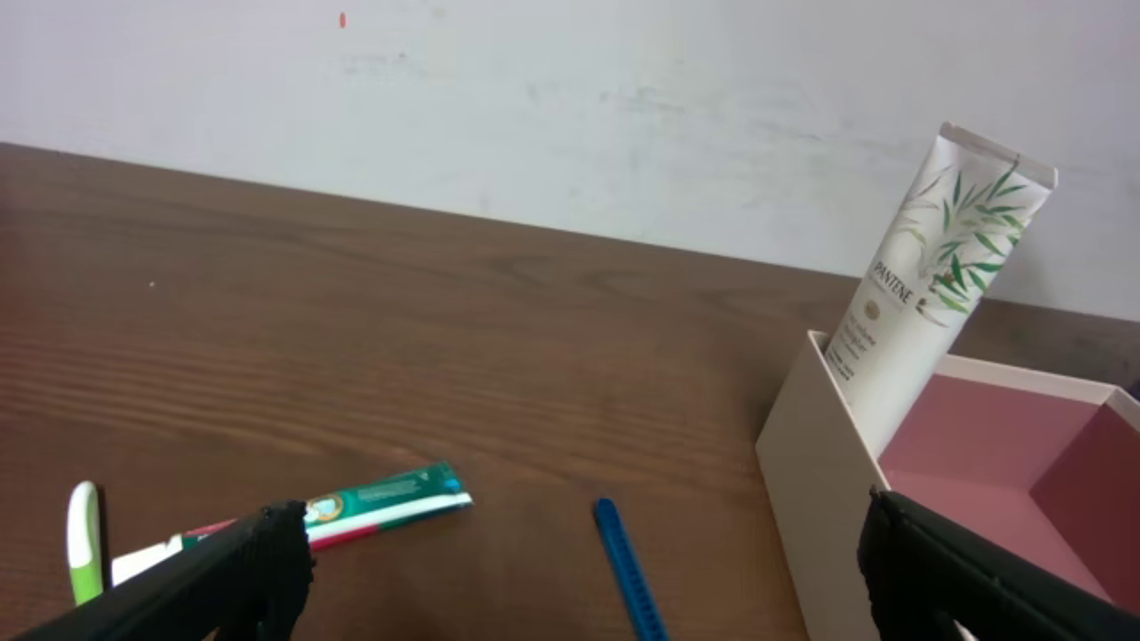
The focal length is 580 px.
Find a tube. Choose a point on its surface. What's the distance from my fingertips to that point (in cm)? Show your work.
Where the fingertips would meet: pixel (570, 527), depth ≈ 9.5 cm
Tube: pixel (980, 193), depth ≈ 23.3 cm
Ahead = object depth − fingertip depth = 23.3 − 9.5 = 13.8 cm
Right of the fingertips ≈ 16.6 cm
Down from the fingertips ≈ -8.6 cm
Straight-line distance = √(ahead² + right² + down²) = √(13.8² + 16.6² + (-8.6)²) = 23.2 cm
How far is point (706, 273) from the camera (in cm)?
58.3
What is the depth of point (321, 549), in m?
0.260
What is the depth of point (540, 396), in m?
0.379
